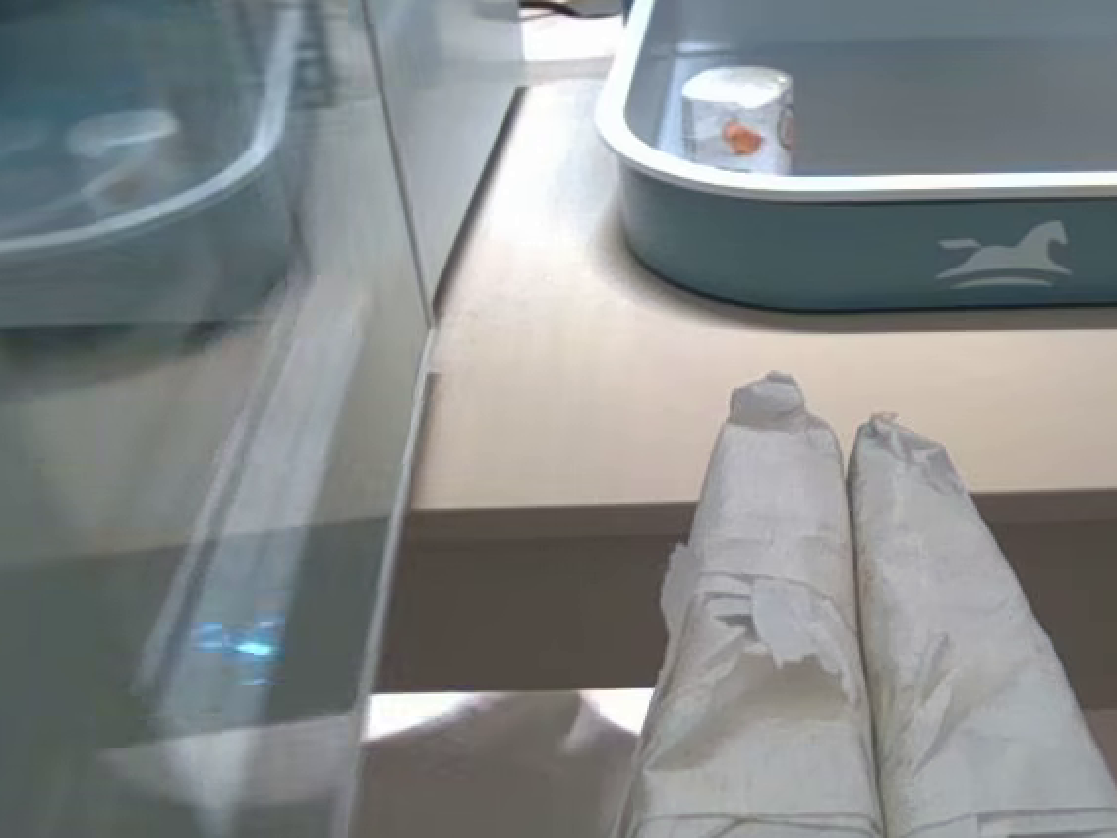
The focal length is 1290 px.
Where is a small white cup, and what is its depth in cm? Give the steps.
Pixel: (736, 119)
Endpoints: (673, 120), (793, 120)
Apparent size = 793 - 673 = 120 px
Real size: about 5.6 cm
Distance = focal length * real size / apparent size = 1290 * 5.6 / 120 = 60.2 cm
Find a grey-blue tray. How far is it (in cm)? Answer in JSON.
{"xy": [1001, 240], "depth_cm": 53.5}
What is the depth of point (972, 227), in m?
0.531
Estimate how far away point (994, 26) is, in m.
0.790
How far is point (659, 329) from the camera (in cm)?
54.9
